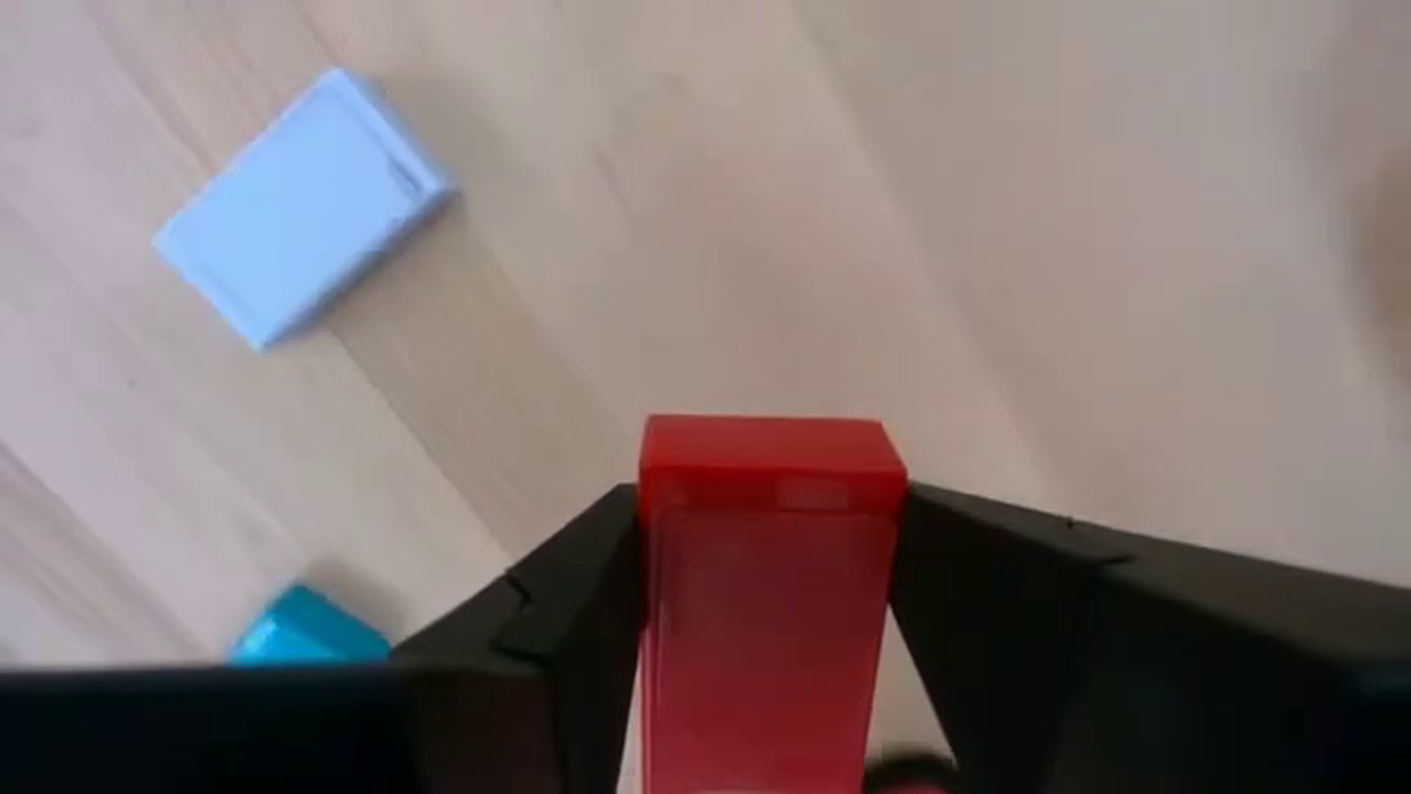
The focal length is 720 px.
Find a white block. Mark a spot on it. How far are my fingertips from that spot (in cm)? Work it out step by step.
Where the fingertips would meet: pixel (772, 519), depth ≈ 10.9 cm
White block: pixel (336, 179), depth ≈ 16.2 cm
Ahead = object depth − fingertip depth = 16.2 − 10.9 = 5.3 cm
Right of the fingertips ≈ -9.4 cm
Down from the fingertips ≈ -6.8 cm
Straight-line distance = √(ahead² + right² + down²) = √(5.3² + (-9.4)² + (-6.8)²) = 12.8 cm
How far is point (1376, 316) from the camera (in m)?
0.19
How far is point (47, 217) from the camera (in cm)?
17.9
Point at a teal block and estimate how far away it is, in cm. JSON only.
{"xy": [305, 631], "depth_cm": 19.7}
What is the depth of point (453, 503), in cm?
20.0
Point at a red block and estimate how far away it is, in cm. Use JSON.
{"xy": [772, 492], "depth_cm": 9.1}
